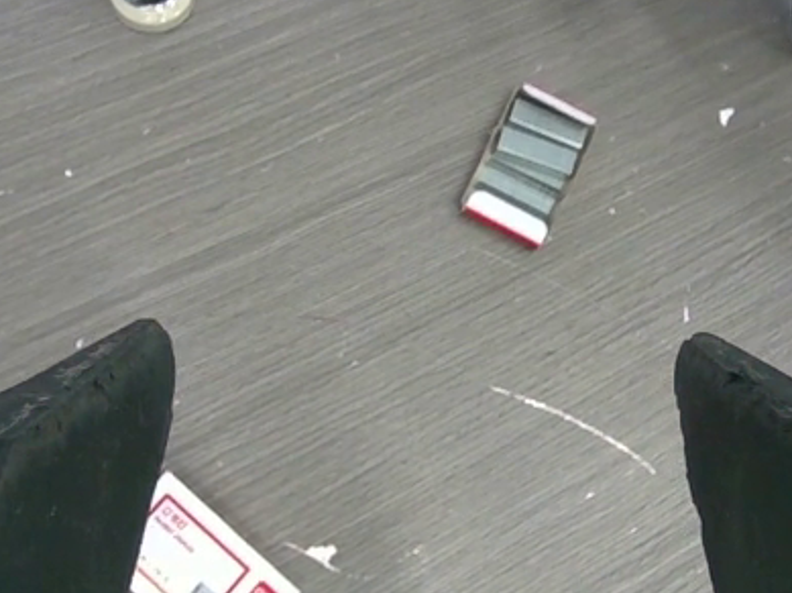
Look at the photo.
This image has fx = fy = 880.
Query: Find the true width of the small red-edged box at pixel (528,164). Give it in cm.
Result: 4.0 cm.
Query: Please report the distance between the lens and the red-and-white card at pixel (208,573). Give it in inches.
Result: 12.7 in.
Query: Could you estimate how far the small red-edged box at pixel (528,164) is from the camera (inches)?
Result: 15.9 in.
